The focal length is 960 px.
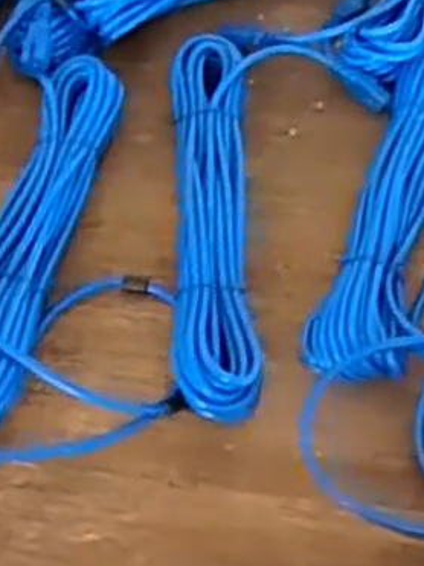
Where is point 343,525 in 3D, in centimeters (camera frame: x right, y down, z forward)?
(8.9, 16.2, 65.6)

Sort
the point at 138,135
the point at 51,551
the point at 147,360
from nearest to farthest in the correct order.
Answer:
1. the point at 51,551
2. the point at 147,360
3. the point at 138,135

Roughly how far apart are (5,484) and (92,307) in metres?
0.150

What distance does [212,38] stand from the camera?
2.812 feet

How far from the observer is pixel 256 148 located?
844 millimetres

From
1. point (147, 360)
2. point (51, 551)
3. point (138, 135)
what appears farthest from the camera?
point (138, 135)

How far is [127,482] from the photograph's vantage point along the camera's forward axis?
674 mm

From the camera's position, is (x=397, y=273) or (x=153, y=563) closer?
(x=153, y=563)

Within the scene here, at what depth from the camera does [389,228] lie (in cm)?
75.3

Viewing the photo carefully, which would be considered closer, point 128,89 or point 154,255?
point 154,255

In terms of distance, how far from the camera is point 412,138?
0.800 m

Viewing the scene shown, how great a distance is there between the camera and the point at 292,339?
73.7cm

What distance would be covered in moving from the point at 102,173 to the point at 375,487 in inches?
13.62

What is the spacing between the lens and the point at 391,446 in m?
0.704

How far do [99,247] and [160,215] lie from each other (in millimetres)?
60

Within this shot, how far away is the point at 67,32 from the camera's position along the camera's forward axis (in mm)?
869

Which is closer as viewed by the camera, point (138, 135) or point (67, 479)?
point (67, 479)

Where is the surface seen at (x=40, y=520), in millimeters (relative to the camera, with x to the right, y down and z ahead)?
(-115, 159, 655)

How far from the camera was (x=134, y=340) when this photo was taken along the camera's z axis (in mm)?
741

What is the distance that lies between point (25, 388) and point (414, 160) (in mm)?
361

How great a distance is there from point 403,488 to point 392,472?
1.7cm

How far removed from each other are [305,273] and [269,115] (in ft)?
0.560

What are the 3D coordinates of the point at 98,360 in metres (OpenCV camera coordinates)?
(-0.085, 0.058, 0.727)
